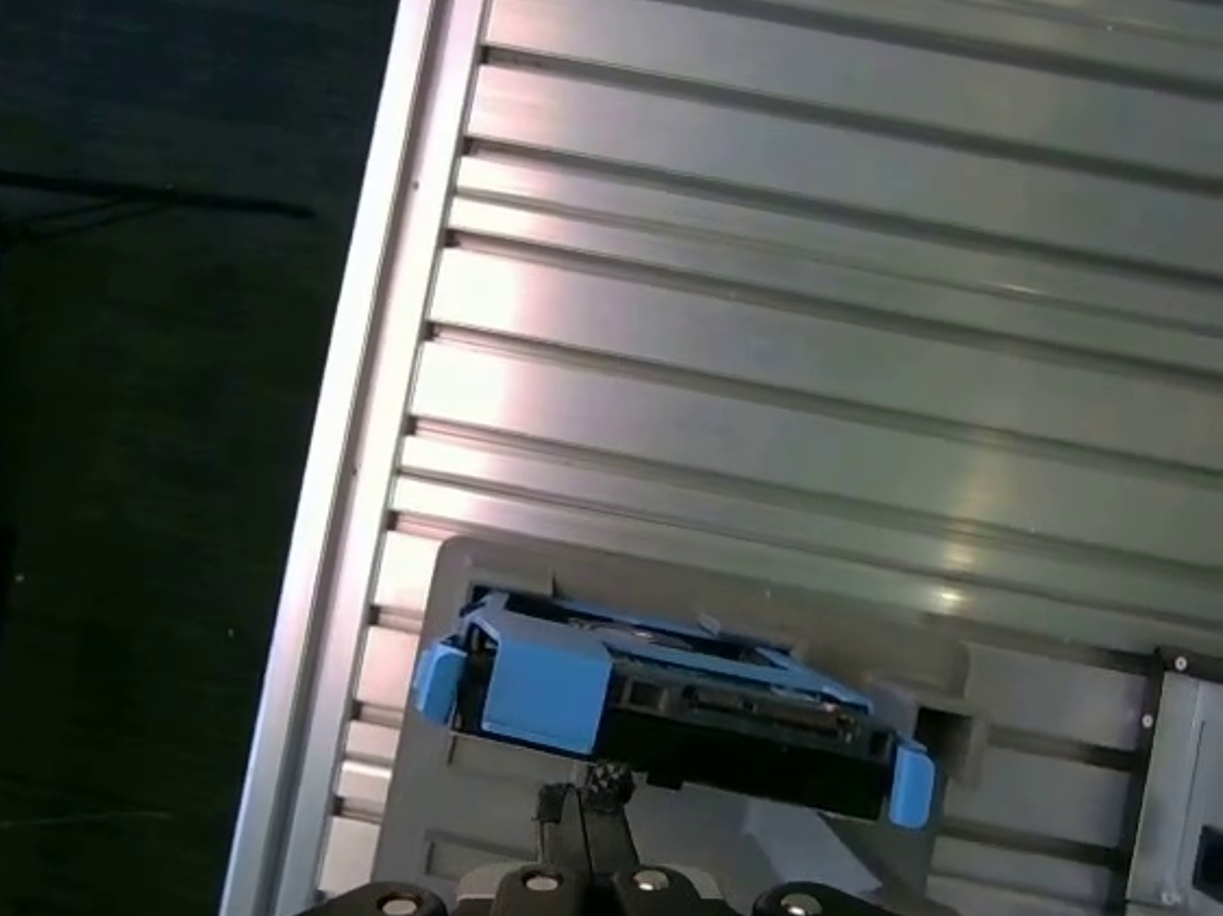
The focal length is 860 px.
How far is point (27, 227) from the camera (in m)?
1.082
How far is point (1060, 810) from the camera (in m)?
0.344
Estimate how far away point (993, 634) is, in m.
0.347
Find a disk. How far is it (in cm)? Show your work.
Location: (701, 714)
Endpoints: (424, 648), (933, 765)
Size in the image = sqrt((933 - 424)^2 + (765 - 648)^2) = 522 px
True size ≈ 11.4 cm
Distance from the camera = focal length * true size / size in the image = 860 * 11.4 / 522 = 18.8 cm
